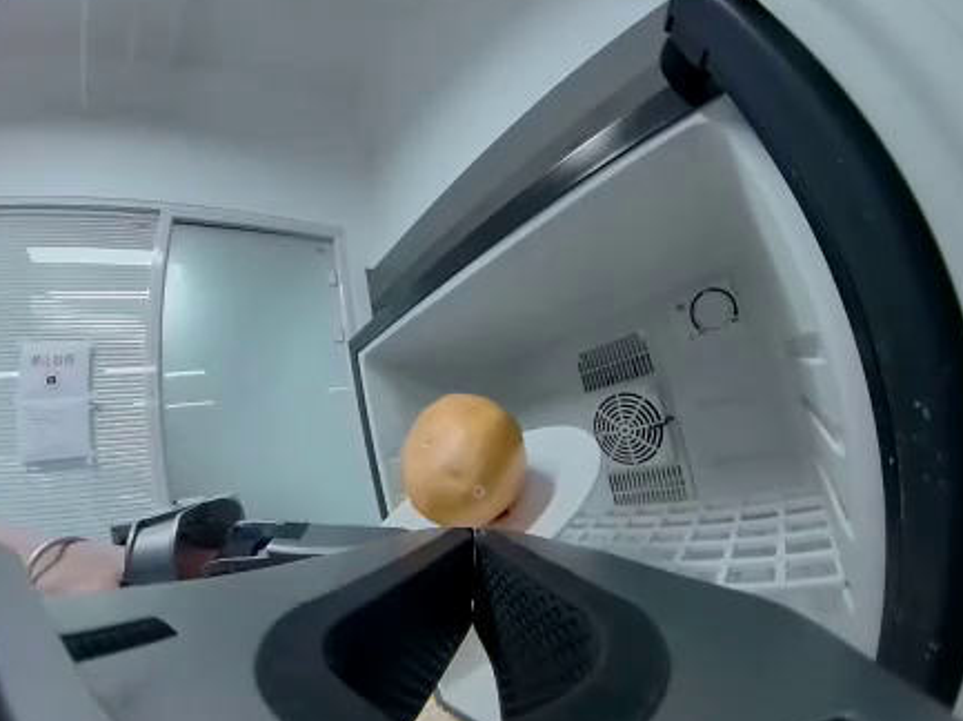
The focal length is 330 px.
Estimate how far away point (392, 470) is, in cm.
35.7
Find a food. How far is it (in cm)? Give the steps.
Location: (463, 452)
Endpoints: (403, 460), (525, 460)
Apparent span = 525 − 403 = 122 px
Physical span ≈ 6.1 cm
Depth = focal length × physical span / apparent span = 330 × 6.1 / 122 = 16.5 cm
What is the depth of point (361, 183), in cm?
201.7
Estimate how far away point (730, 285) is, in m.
0.275
